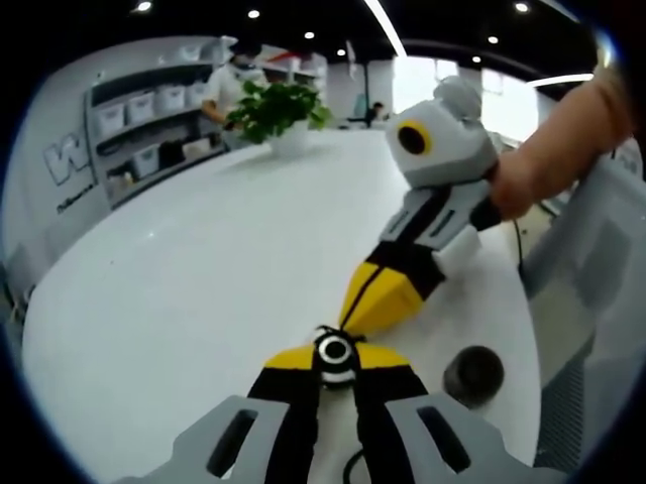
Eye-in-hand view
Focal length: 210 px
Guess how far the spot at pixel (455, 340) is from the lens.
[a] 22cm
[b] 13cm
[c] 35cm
[b]
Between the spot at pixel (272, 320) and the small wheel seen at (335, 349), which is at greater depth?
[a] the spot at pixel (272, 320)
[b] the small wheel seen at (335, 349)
[a]
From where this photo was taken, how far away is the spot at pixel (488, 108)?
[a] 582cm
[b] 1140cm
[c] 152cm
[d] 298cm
[d]
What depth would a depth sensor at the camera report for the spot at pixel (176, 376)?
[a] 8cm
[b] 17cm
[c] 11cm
[c]
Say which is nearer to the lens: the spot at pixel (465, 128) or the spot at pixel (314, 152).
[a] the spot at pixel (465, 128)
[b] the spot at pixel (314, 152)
[a]
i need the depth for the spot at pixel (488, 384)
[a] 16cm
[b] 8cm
[b]
